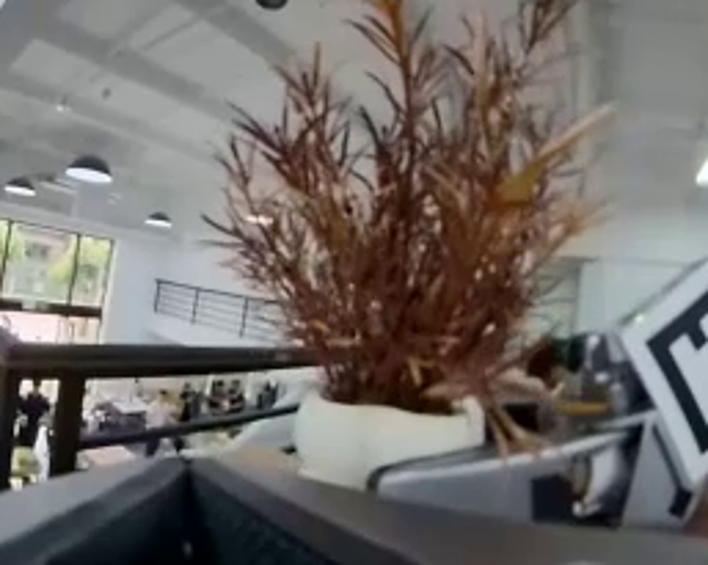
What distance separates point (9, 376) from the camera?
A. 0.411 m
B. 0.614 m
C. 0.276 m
B
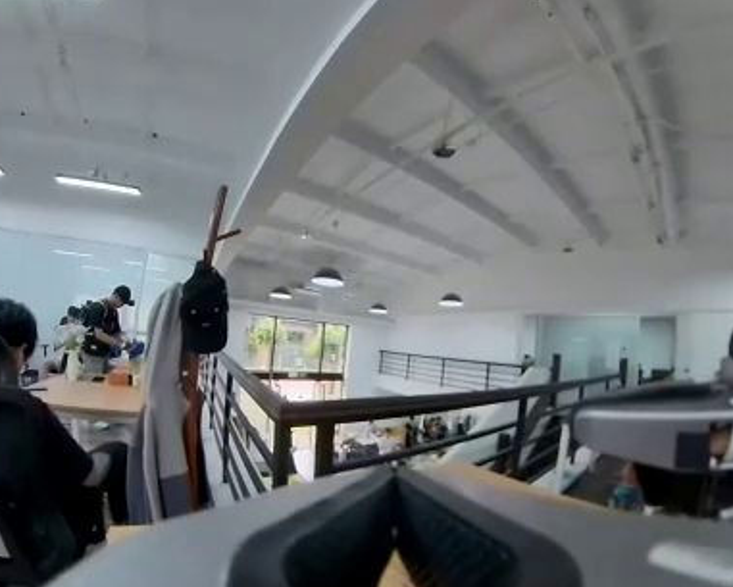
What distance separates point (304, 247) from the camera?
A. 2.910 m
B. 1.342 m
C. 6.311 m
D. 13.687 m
C
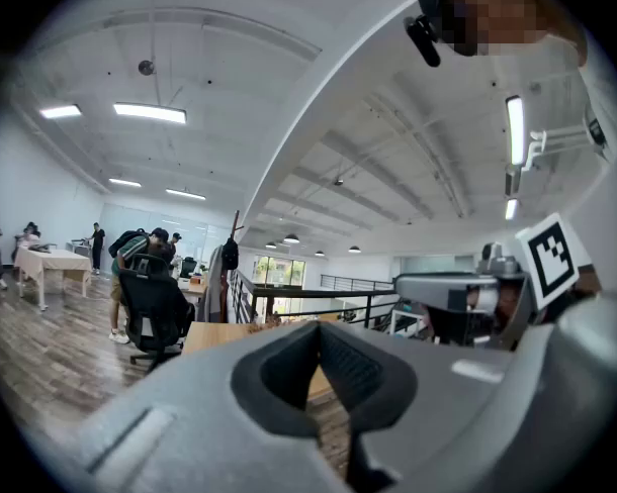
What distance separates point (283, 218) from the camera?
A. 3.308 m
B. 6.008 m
B
